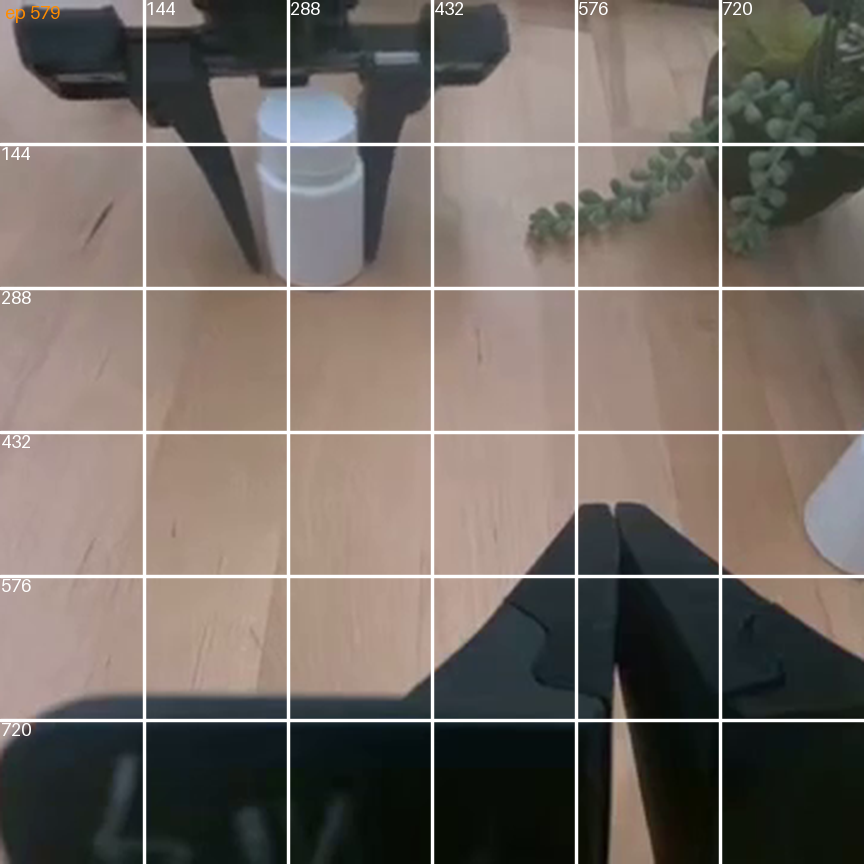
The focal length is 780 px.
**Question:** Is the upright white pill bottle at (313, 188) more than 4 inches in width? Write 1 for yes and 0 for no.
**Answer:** 0

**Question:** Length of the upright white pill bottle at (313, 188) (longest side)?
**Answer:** about 3.1 inches

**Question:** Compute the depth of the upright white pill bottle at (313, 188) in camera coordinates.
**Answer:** about 11.8 inches

